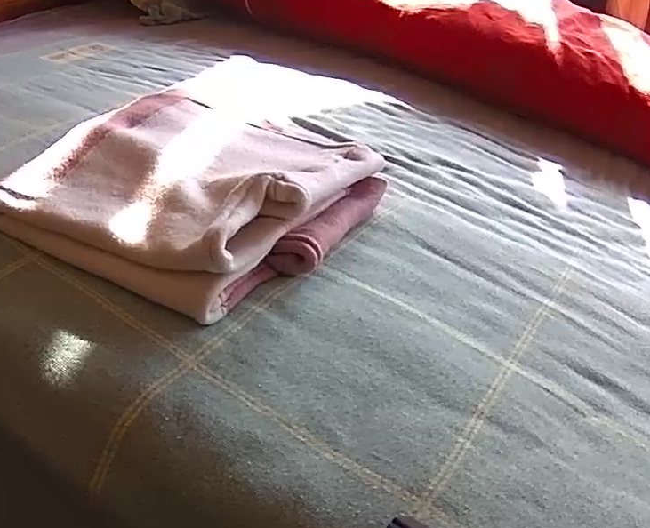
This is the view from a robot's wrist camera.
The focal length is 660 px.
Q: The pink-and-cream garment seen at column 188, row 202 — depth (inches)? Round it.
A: 18
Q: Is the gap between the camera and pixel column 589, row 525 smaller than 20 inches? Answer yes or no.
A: yes
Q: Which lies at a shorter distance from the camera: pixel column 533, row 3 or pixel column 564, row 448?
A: pixel column 564, row 448
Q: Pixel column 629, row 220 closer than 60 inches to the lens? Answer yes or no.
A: yes
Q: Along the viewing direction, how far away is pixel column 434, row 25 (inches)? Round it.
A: 38
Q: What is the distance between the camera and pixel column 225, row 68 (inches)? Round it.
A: 35
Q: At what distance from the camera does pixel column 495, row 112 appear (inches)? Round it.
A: 37
